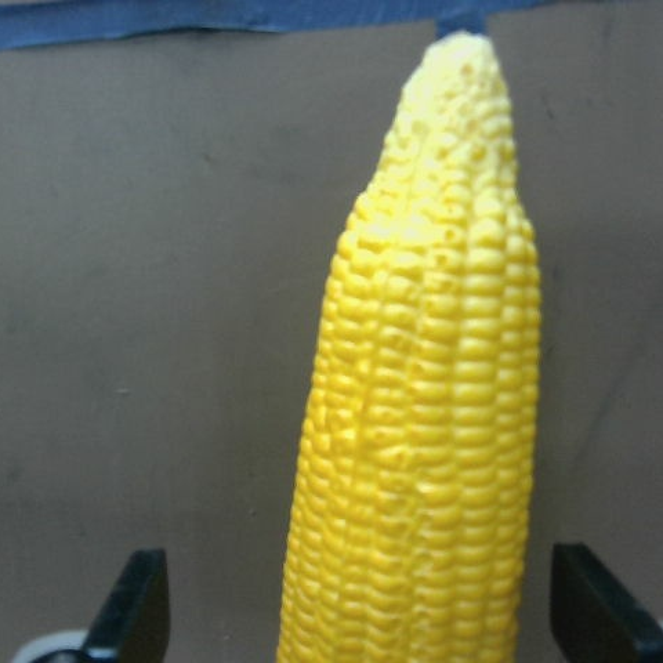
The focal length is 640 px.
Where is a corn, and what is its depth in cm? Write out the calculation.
Pixel: (409, 525)
Edges: (318, 342), (536, 365)
Apparent size = sqrt((536 - 318)**2 + (365 - 342)**2) = 219 px
Physical size ~ 4.1 cm
Depth = focal length * physical size / apparent size = 640 * 4.1 / 219 = 12.0 cm
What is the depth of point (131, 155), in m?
0.153
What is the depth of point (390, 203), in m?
0.116
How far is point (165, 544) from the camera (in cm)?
17.7
